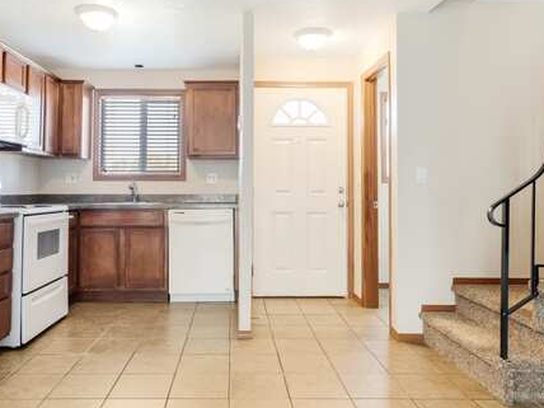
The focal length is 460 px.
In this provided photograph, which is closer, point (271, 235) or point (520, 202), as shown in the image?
point (520, 202)

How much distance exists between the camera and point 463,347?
2812 millimetres

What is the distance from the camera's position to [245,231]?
342cm

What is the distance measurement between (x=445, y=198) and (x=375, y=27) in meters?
1.46

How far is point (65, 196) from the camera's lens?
4.92 meters

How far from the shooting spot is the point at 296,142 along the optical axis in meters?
4.68

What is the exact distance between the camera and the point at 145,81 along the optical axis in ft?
16.4

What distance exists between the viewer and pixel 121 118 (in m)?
5.00

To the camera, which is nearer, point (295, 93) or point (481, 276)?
point (481, 276)

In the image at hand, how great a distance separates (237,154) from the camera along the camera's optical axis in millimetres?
4721

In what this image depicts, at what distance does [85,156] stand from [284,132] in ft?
6.89

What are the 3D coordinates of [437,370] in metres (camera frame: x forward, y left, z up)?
(2.91, -1.00, -1.01)

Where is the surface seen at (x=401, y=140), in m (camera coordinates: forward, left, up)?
(3.38, -0.92, 0.46)

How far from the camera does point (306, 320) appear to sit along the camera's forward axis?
3941mm

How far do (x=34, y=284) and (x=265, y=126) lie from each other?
2533 millimetres

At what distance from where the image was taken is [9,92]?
3.59 m

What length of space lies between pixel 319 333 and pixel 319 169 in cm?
174

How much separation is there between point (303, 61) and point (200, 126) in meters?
1.22

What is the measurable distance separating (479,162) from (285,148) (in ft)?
6.13

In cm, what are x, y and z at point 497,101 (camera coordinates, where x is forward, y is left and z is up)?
(342, -162, 75)

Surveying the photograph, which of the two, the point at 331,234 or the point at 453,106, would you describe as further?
the point at 331,234
